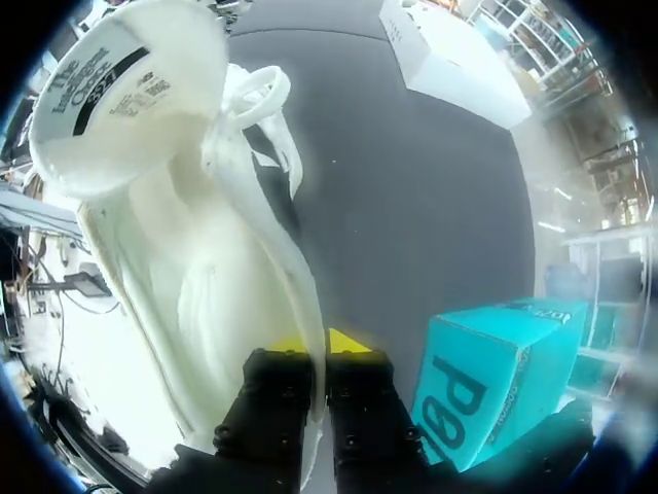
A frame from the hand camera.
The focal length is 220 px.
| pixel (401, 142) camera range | 10.9 inches. |
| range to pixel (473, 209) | 11.0 inches. |
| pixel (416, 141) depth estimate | 11.0 inches. |
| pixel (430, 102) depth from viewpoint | 11.5 inches. |
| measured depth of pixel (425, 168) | 10.9 inches. |
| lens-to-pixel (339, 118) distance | 10.7 inches. |
